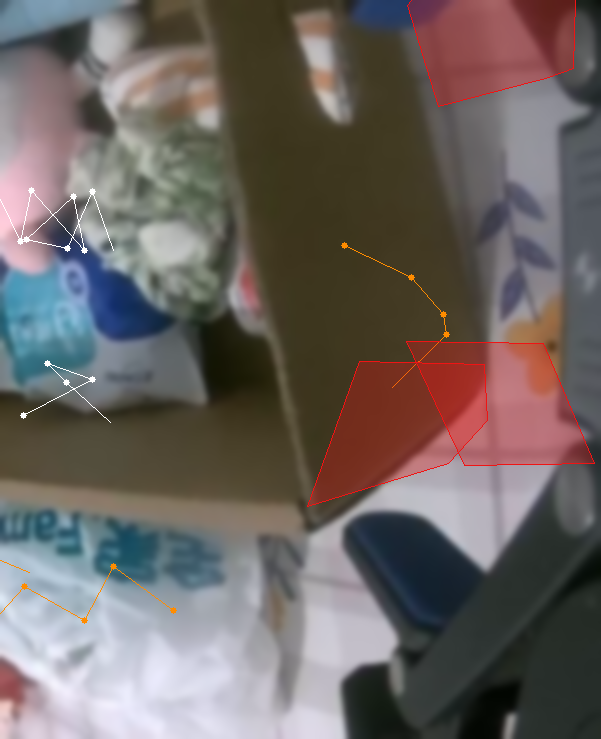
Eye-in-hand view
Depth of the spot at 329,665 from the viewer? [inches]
15 inches, roughly.
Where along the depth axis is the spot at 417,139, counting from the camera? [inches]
Roughly 10 inches from the viewpoint.
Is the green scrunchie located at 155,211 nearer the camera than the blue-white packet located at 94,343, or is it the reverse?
The green scrunchie, by the look of it.
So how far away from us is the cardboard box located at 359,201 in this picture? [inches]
9 inches.
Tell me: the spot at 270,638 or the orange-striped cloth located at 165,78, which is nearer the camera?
Looks like the orange-striped cloth located at 165,78.
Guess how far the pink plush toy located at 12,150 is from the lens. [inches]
13 inches.
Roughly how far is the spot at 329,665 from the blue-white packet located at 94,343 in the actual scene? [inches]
Just about 8 inches.
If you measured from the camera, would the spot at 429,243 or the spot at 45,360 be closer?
The spot at 429,243 is closer.
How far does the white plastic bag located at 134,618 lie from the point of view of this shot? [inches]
Depth: 14 inches.
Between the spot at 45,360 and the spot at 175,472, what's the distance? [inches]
6 inches or so.
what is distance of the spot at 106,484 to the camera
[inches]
About 11 inches from the camera.
